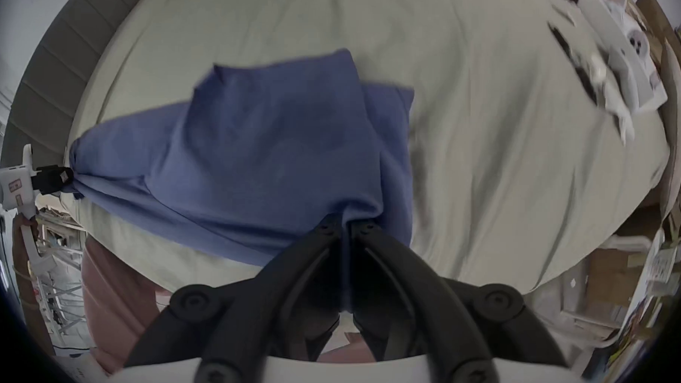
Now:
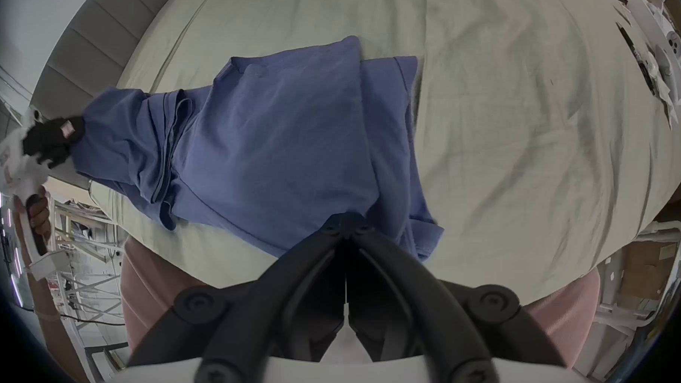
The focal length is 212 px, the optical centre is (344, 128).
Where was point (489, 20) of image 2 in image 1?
[330, 46]
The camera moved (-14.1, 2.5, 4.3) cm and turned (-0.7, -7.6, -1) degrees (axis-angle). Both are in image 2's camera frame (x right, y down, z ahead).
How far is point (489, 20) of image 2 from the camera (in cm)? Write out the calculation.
In image 1: (330, 46)
Lens distortion: too large to triangulate
Estimated depth ≈ 17.5 cm
